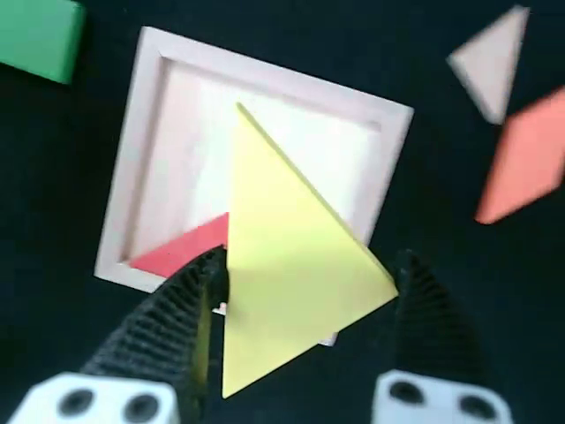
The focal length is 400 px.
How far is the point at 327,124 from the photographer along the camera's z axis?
18.9 cm

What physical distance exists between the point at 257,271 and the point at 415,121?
11.7 cm

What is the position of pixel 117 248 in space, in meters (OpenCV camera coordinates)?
(-0.079, 0.021, 0.200)

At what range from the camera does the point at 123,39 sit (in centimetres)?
18.5

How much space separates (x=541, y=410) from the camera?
21.6 cm

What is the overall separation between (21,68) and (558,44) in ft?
0.799

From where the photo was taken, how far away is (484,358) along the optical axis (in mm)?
83

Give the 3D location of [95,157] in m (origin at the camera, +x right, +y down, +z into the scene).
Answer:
(-0.088, -0.023, 0.196)

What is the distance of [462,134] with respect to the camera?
0.624 feet

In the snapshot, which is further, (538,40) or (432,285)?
(538,40)

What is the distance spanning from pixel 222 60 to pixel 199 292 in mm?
120

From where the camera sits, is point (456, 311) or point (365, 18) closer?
point (456, 311)

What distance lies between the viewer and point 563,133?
181 mm

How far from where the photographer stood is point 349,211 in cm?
19.5

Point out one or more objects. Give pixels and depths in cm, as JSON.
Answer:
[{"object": "large yellow triangle", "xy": [282, 292], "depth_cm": 11.9}, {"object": "pale tan triangle", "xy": [490, 57], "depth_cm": 17.6}, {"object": "orange parallelogram", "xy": [525, 162], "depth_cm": 18.4}]

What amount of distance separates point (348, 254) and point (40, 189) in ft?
0.537

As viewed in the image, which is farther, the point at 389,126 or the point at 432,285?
the point at 389,126

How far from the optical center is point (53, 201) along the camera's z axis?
200mm
